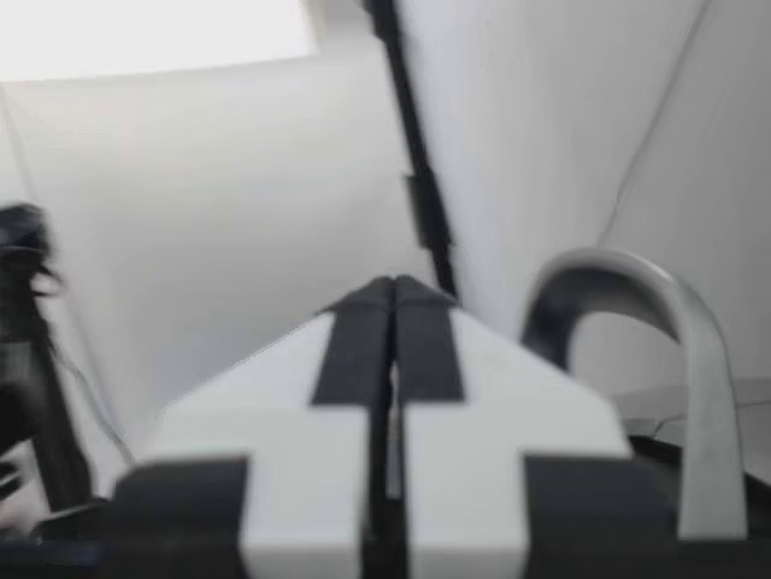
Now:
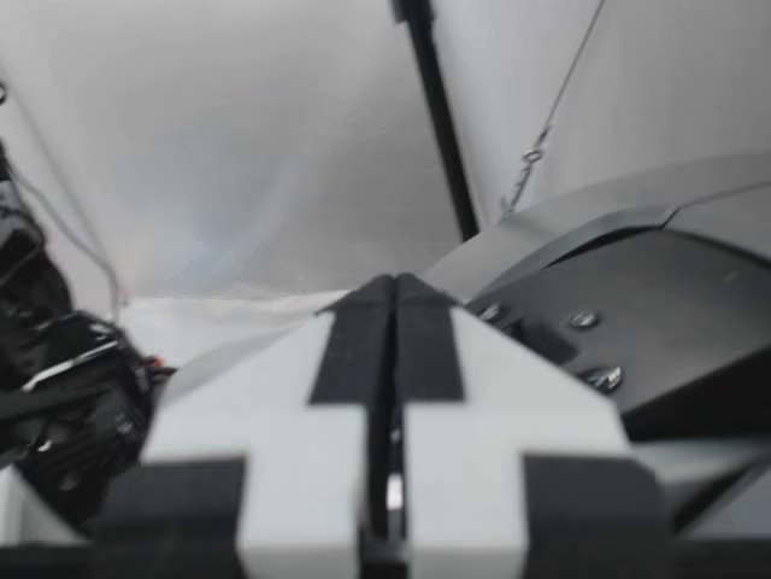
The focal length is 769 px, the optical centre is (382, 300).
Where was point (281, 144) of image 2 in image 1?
hidden
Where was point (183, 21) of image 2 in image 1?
[226, 238]
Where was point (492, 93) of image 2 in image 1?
[499, 318]
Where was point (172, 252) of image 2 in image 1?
hidden
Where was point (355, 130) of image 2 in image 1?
hidden
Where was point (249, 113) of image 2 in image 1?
[276, 323]
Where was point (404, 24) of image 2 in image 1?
[422, 254]
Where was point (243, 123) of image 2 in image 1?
[269, 331]
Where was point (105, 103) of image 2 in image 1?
[144, 304]
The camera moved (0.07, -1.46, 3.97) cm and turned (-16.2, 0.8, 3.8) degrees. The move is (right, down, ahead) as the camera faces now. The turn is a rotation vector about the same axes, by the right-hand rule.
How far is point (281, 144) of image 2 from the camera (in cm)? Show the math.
Match in image 1: hidden, so can't triangulate
Estimated depth ≈ 81.6 cm
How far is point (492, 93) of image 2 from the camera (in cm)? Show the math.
Match in image 1: (499, 318)
Lens distortion: small
Corrected for the turn = (499, 318) rotated by (16.2, -0.8, -3.8) degrees = (486, 88)
Shift in x = 486 − 492 = -6 px, too small to triangulate
Estimated depth ≈ 68.5 cm
